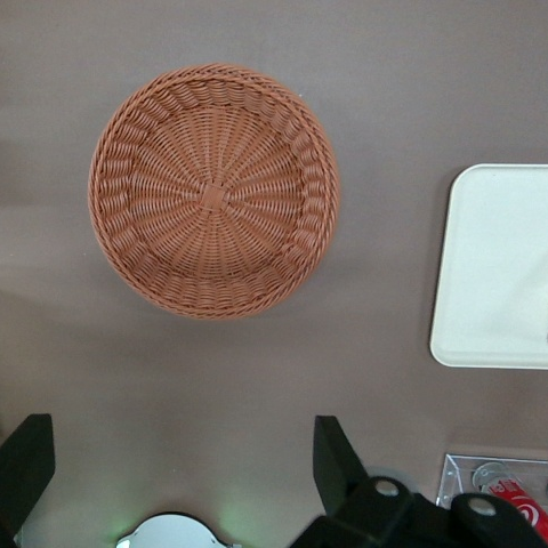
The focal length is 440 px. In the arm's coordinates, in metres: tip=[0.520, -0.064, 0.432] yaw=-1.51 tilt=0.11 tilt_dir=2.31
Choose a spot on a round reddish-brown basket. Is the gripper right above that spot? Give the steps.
Round reddish-brown basket: at (212, 196)
Where the gripper would land: (235, 245)
Error right in the image ≈ -0.027 m
Error up in the image ≈ 0.062 m
Image right, in the arm's axes = (cos(yaw), sin(yaw)) = (cos(-1.51), sin(-1.51)) = (0.061, -0.998)
Image up, in the arm's axes = (-sin(yaw), cos(yaw)) = (0.998, 0.061)
Move = error right * image right + error up * image up = -0.027 * (0.061, -0.998) + 0.062 * (0.998, 0.061) = (0.060, 0.031) m
New position = tip + move = (0.520, -0.064) + (0.060, 0.031) = (0.580, -0.033) m
Distance to move = sqrt(0.060^2 + 0.031^2) = 0.068 m
Lined up (within 0.02 m)? 0.068 >= 0.02, so no
